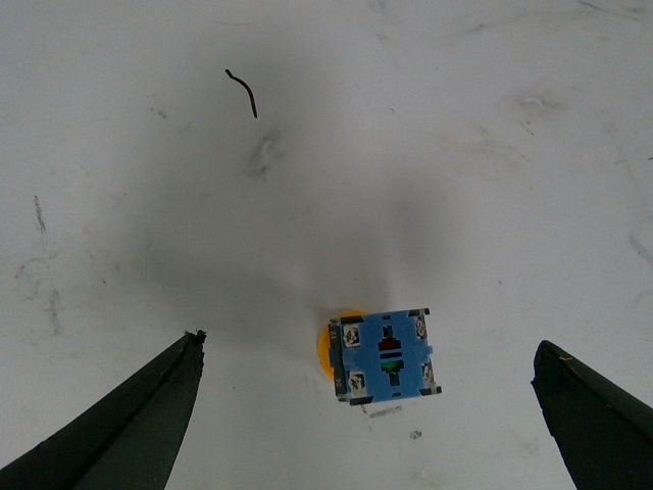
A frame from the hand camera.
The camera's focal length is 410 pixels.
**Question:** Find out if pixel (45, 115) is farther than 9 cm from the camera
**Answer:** Yes

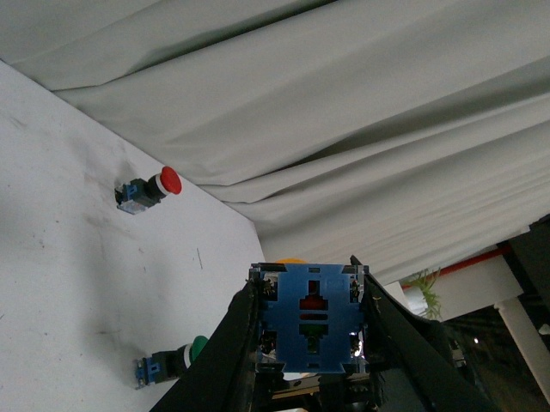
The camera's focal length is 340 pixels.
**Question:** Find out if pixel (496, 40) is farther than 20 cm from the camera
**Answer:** Yes

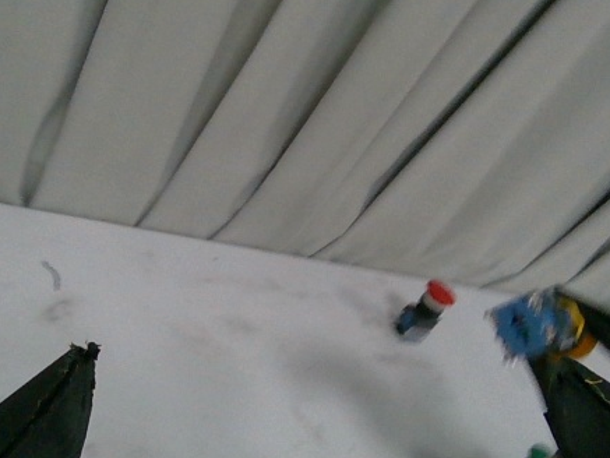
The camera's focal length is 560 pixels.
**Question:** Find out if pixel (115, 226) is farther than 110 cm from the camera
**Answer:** No

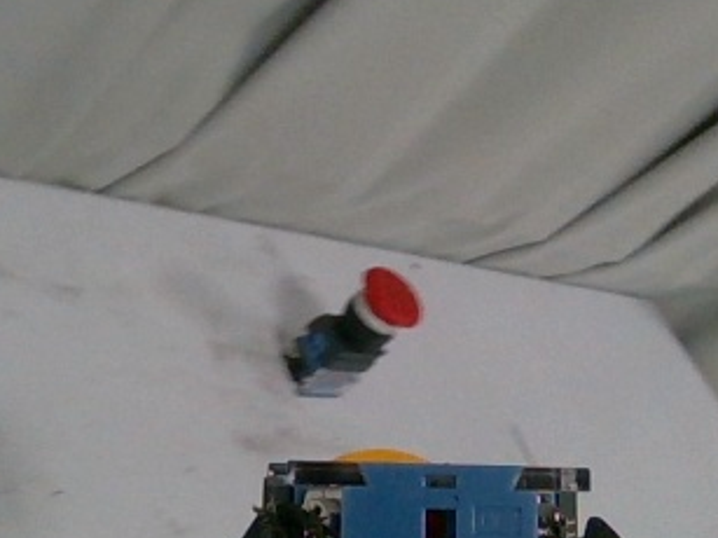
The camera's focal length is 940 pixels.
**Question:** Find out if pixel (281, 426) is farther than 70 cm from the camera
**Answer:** No

